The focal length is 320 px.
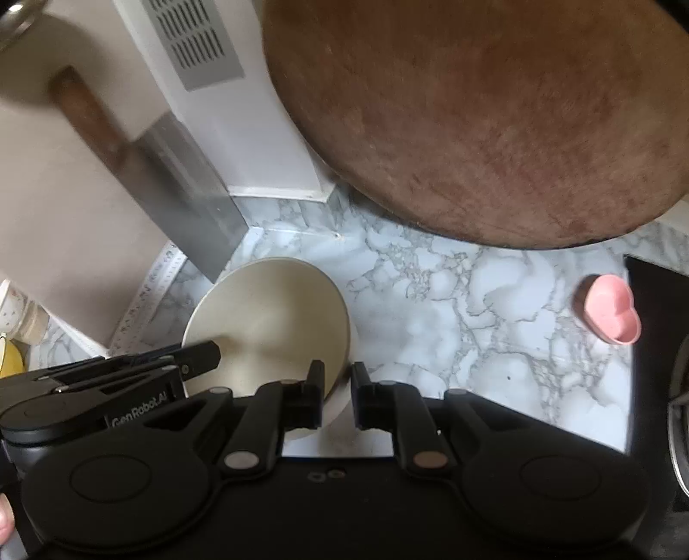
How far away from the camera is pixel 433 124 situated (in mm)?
211

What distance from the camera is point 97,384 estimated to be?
3.97 inches

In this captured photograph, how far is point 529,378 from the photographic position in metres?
0.245

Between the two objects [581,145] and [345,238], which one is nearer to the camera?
[581,145]

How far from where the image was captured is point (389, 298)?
31.9 centimetres

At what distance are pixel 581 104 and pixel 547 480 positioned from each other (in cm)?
23.7

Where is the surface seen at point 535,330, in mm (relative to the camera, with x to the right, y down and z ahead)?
(188, 35, 265)

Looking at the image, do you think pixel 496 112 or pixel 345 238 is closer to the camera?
pixel 496 112

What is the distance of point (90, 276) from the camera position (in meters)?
0.242

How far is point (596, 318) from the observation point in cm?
24.0

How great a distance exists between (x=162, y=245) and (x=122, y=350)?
4.91 inches

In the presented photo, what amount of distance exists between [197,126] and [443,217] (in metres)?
0.282

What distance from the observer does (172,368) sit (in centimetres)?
12.8

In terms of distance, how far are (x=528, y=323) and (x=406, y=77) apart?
0.791 feet

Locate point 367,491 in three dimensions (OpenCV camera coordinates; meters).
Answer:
(0.005, 0.036, 0.050)

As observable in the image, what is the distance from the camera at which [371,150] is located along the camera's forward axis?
251 mm

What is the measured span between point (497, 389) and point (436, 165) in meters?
0.200

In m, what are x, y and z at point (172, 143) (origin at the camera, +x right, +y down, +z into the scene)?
(-0.173, -0.156, 0.275)

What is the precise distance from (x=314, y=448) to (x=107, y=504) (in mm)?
245

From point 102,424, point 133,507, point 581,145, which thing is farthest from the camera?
point 581,145

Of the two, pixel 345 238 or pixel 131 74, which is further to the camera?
pixel 345 238

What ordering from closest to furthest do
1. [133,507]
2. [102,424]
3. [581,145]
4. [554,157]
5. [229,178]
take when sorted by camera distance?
[133,507] < [102,424] < [581,145] < [554,157] < [229,178]

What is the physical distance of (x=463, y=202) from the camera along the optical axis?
276 millimetres
